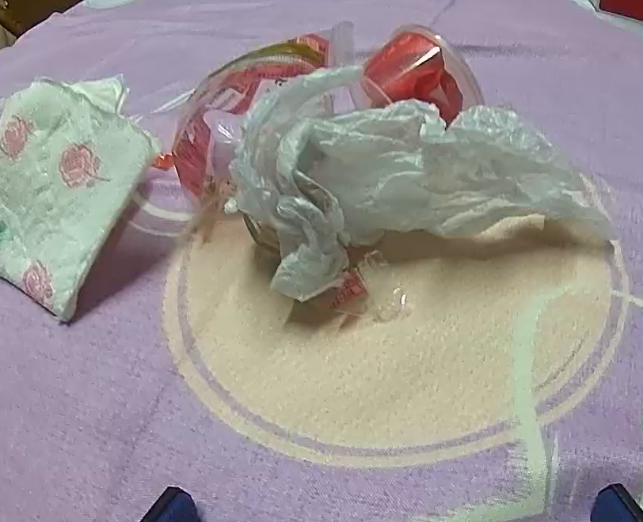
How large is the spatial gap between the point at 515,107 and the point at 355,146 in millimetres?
128

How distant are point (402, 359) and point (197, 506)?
65mm

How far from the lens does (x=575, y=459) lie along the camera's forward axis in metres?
0.10

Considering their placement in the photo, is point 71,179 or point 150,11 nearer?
point 71,179

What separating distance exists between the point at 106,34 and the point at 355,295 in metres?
0.39

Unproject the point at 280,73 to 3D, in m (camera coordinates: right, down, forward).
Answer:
(-0.015, -0.064, 0.156)

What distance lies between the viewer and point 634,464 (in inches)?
3.81

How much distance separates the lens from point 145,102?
249 mm

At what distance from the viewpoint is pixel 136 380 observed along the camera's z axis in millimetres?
129

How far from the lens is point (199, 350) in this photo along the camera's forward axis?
0.13 meters

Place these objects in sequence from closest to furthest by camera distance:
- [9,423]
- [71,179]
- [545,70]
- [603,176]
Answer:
[9,423]
[71,179]
[603,176]
[545,70]

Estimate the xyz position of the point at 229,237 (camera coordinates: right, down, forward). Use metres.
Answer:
(-0.031, -0.008, 0.164)

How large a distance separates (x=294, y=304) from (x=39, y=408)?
86 millimetres

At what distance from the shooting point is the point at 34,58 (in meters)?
0.39

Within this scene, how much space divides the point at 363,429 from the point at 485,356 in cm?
3.9

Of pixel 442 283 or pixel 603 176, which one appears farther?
pixel 603 176

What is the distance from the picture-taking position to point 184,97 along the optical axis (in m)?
0.24

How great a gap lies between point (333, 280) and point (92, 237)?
0.08 meters

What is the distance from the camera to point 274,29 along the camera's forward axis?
304mm

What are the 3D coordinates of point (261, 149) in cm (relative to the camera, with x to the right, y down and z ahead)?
(-1.6, -2.9, 12.4)

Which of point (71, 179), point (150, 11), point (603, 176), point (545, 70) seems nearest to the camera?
point (71, 179)

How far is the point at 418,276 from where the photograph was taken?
14.6 centimetres
